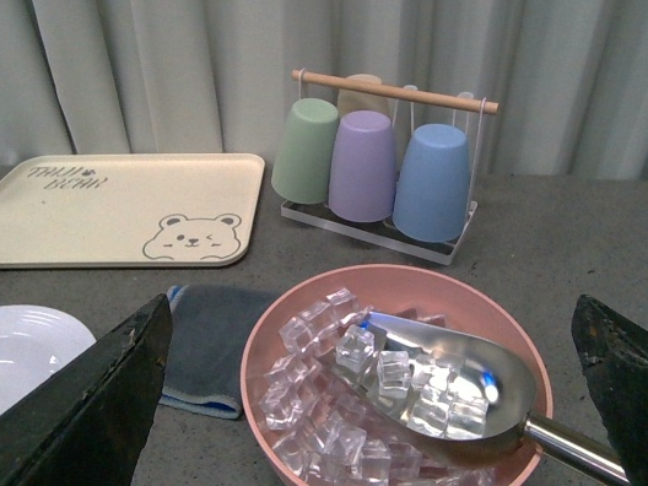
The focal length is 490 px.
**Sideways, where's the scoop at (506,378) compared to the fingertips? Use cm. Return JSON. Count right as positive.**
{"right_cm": 10.7}

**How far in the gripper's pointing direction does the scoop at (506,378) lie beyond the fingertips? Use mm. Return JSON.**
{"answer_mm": 132}

